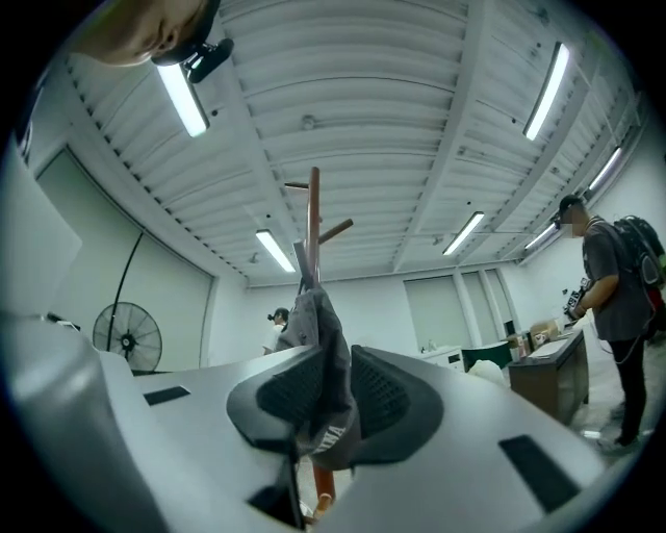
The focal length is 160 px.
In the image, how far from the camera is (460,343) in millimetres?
4182

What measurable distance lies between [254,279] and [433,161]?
6326mm

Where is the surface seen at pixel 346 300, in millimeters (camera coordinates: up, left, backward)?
(-1085, -373, -5132)

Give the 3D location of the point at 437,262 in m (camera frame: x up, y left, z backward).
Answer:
(0.173, -3.729, -5.123)

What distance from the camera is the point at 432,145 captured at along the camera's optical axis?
1.88m

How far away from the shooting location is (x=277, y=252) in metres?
3.31

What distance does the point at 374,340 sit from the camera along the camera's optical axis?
4.47 m

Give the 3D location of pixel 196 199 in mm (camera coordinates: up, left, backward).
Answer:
(1367, 2771, -2400)

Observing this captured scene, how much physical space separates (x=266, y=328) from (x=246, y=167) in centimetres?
470.1

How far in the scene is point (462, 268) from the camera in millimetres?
5073

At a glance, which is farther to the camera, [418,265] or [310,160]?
[418,265]

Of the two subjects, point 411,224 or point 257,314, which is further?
point 257,314

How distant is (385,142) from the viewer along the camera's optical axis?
1.92 metres

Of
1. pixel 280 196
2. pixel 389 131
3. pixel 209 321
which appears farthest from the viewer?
pixel 209 321

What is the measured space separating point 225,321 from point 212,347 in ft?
3.03

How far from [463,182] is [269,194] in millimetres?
3712

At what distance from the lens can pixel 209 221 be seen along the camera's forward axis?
9.735 ft

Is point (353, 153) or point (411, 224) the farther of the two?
point (411, 224)

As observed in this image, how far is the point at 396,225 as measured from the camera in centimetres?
360.5

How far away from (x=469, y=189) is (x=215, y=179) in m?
4.98

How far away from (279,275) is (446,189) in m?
5.50

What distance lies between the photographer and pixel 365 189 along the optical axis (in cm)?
270.7

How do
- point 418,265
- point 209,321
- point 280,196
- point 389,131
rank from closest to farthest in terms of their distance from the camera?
point 389,131 → point 280,196 → point 209,321 → point 418,265
